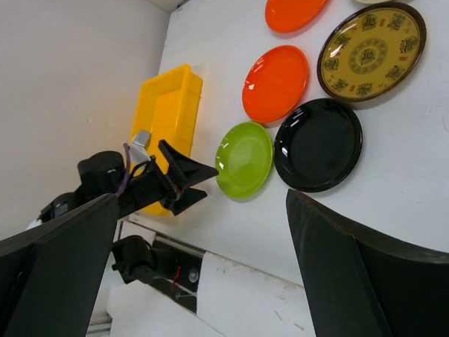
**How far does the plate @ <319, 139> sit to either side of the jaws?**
Roughly 17.4 centimetres right.

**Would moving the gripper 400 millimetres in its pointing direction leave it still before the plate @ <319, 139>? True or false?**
False.

